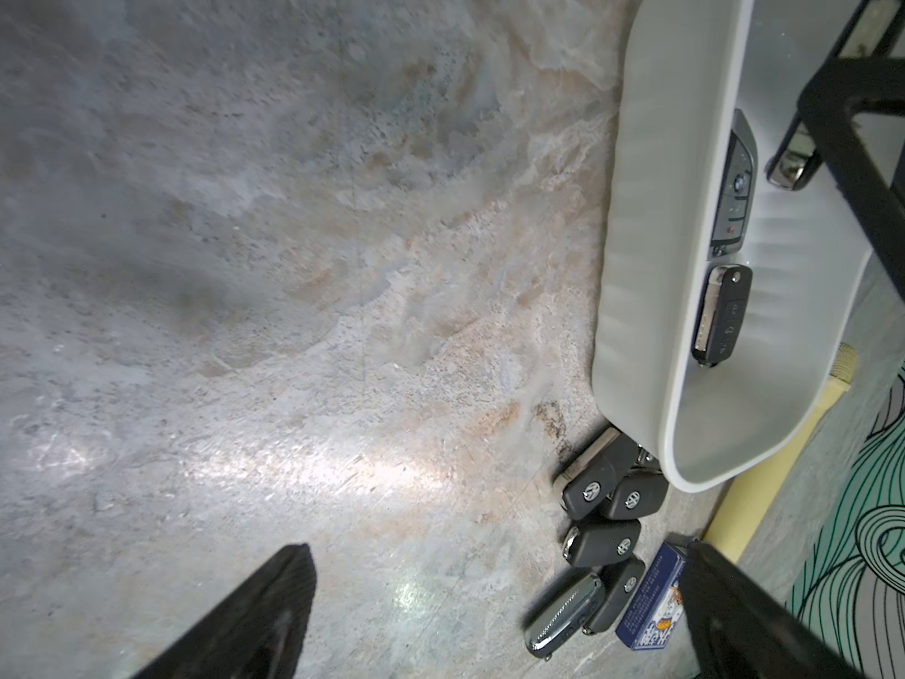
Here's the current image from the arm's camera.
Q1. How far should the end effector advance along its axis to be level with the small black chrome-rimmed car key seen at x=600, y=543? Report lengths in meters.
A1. About 0.113 meters.

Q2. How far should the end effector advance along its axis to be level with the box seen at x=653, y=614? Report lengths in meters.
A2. About 0.133 meters.

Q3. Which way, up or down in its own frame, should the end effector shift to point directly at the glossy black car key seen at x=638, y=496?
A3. In the gripper frame, the vertical direction toward the glossy black car key seen at x=638, y=496 is down.

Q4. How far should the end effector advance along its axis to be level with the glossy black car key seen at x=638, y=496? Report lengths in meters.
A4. About 0.129 meters.

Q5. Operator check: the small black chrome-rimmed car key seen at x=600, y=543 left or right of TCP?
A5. It's right for the small black chrome-rimmed car key seen at x=600, y=543.

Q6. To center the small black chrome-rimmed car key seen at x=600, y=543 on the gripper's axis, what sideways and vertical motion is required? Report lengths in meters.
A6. In the gripper's frame, pointing the fingers straight at the small black chrome-rimmed car key seen at x=600, y=543 calls for a shift of 0.073 meters right and 0.144 meters down.

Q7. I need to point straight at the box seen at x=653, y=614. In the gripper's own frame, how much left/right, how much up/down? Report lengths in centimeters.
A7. To line the gripper up with the box seen at x=653, y=614 in its own frame, it should move 13.8 centimeters right and 25.6 centimeters down.

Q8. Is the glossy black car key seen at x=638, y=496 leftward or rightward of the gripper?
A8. Right!

